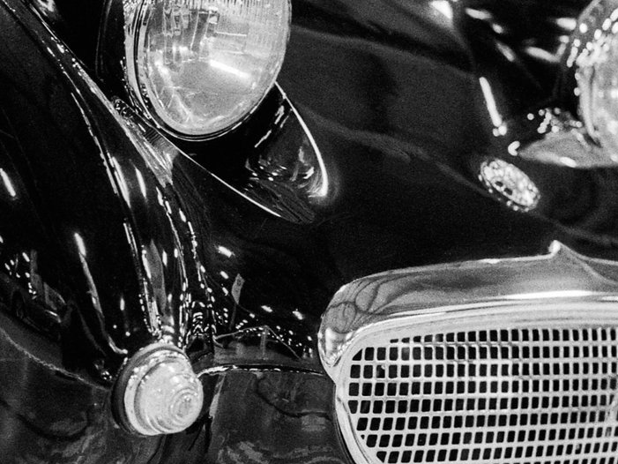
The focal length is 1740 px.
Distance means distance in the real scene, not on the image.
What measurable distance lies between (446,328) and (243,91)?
1.08 feet

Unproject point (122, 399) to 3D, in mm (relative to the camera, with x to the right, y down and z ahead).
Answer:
(-171, 153, 1593)

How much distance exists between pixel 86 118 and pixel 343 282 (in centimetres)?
33

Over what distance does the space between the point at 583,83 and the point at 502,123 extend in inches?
5.7

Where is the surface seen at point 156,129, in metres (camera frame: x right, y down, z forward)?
(-0.16, -0.10, 1.77)

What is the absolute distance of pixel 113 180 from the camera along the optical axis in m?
1.66

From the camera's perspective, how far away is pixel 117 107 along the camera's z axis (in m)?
1.74

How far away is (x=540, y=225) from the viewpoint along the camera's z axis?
6.81 ft

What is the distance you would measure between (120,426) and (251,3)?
1.62 ft

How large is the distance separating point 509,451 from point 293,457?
281 millimetres

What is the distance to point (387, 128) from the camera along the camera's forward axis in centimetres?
207

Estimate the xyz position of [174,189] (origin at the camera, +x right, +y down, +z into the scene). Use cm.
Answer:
(-13, -4, 173)

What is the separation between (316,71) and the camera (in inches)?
81.9

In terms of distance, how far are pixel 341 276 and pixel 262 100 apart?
0.22 meters

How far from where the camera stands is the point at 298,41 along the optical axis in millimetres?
2105

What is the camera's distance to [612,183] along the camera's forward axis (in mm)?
2272

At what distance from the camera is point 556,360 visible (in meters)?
1.94

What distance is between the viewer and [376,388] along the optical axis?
1.82 m
